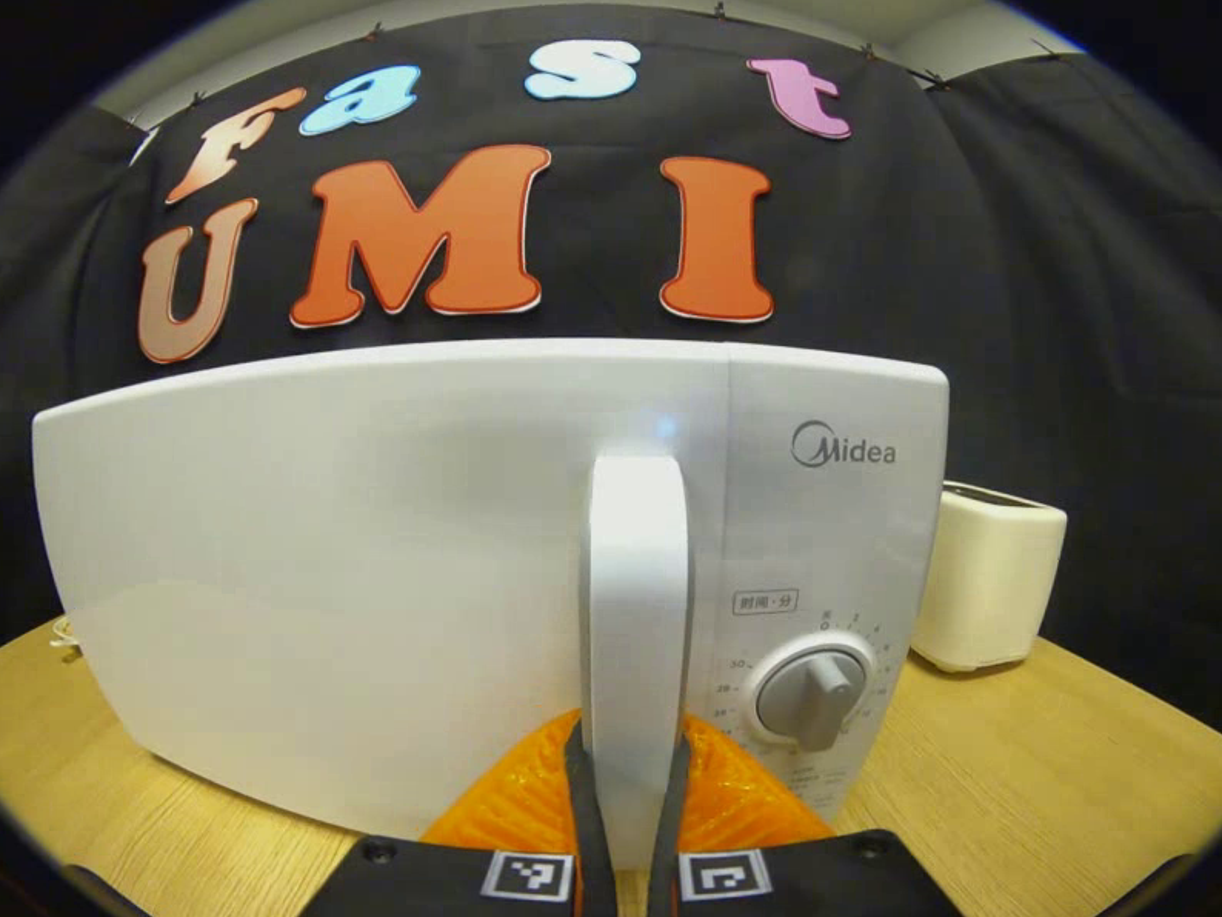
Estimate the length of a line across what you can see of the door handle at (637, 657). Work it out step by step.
Real span ≈ 2.3 cm
Endpoints: (580, 657), (685, 657)
Span in the image = 685 - 580 = 105 px
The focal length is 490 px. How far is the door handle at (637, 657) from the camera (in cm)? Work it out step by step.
Depth = focal length · real span / span in the image = 490 · 2.3 / 105 = 10.7 cm
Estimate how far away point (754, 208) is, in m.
0.540
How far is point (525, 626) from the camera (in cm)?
12.9
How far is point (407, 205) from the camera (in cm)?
52.5
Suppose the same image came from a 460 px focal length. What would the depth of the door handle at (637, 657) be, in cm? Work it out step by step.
Depth = focal length · real span / span in the image = 460 · 2.3 / 105 = 10.1 cm
